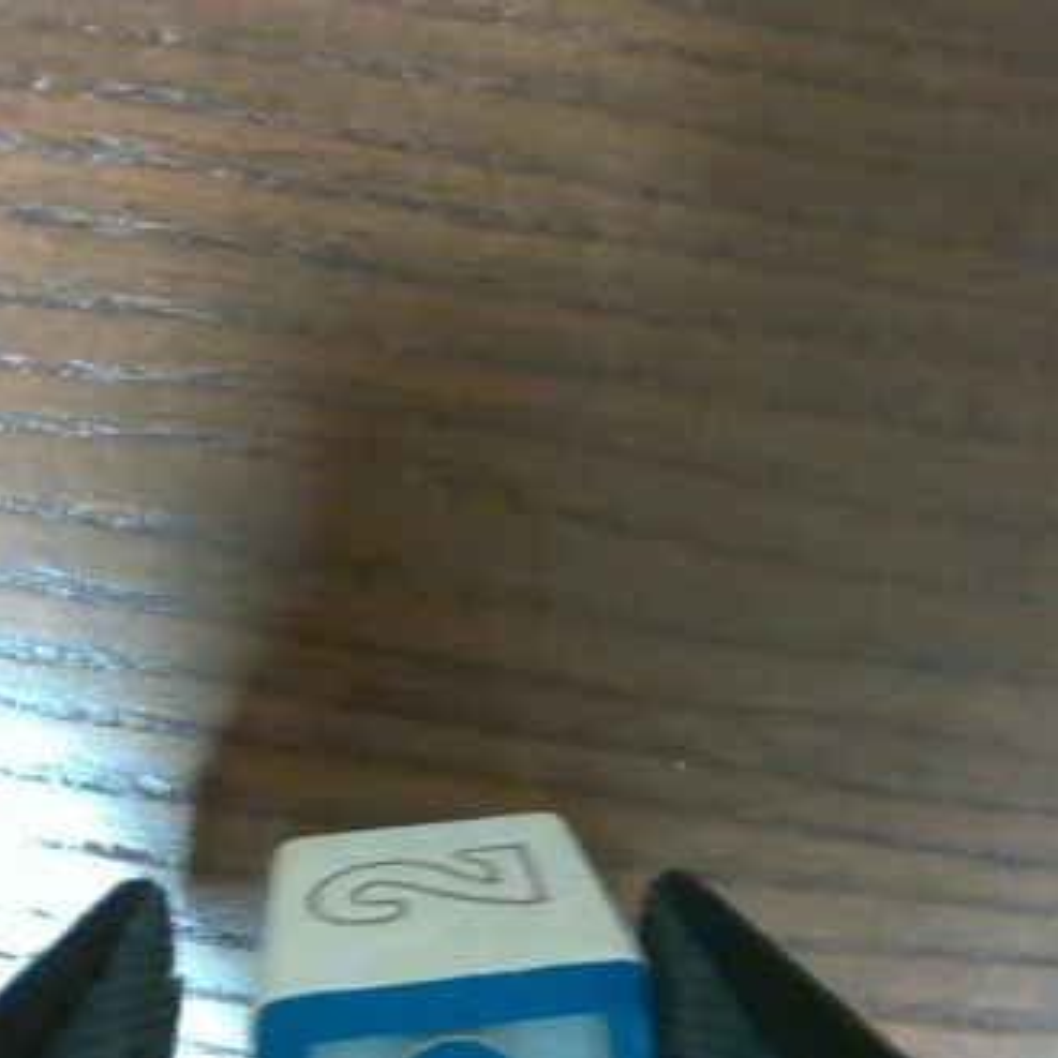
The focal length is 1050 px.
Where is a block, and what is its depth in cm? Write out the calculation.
Pixel: (455, 1027)
Opposite edges: (262, 985), (644, 985)
Apparent size = 644 − 262 = 382 px
Real size ≈ 2.8 cm
Distance = focal length × real size / apparent size = 1050 × 2.8 / 382 = 7.7 cm
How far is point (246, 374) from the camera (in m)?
0.10
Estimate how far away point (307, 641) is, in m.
0.10
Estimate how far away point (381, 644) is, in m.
0.10
